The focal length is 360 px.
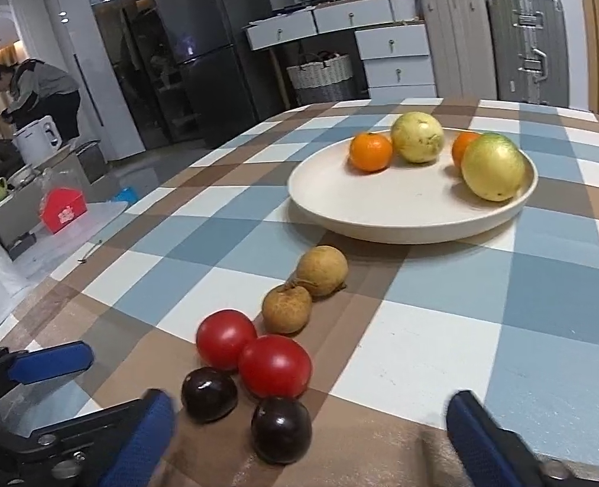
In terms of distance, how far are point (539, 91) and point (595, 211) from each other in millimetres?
1694

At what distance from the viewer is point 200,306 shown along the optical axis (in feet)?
0.79

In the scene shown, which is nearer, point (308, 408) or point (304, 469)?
point (304, 469)

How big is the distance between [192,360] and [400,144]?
263 mm

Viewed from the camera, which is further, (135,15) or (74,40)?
(74,40)

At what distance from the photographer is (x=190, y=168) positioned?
548 millimetres

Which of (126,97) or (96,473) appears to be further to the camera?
(126,97)

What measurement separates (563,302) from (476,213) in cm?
10.3

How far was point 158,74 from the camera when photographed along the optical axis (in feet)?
8.63

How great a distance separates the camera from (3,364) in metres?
0.17

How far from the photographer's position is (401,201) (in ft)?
0.94

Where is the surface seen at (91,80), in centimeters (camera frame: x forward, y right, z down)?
(283.2, -197.7, -165.0)

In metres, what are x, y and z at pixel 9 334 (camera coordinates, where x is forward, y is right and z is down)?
(0.291, -0.318, 0.084)

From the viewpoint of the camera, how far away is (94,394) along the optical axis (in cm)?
19.2

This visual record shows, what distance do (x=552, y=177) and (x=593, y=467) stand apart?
27.6 cm

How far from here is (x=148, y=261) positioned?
0.32m

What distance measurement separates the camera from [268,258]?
0.27 m
